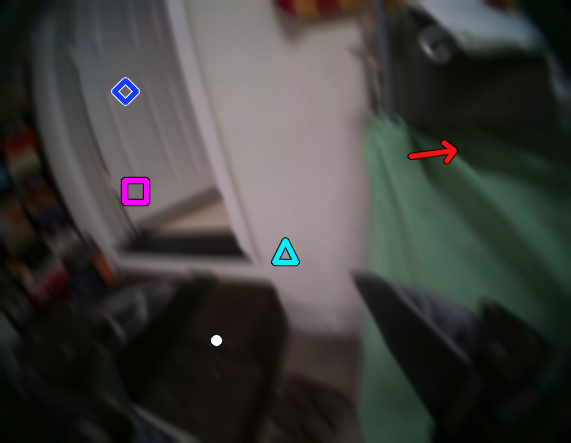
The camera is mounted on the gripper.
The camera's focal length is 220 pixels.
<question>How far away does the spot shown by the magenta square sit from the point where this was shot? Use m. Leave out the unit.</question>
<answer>1.123</answer>
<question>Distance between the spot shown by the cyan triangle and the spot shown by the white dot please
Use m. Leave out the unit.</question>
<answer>0.357</answer>
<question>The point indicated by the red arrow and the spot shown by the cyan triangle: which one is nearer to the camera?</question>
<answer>point indicated by the red arrow</answer>
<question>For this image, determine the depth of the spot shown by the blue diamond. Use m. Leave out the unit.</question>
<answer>0.979</answer>
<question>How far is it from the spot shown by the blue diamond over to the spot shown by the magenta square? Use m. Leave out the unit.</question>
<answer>0.537</answer>
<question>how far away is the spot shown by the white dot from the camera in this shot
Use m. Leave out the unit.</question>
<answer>0.644</answer>
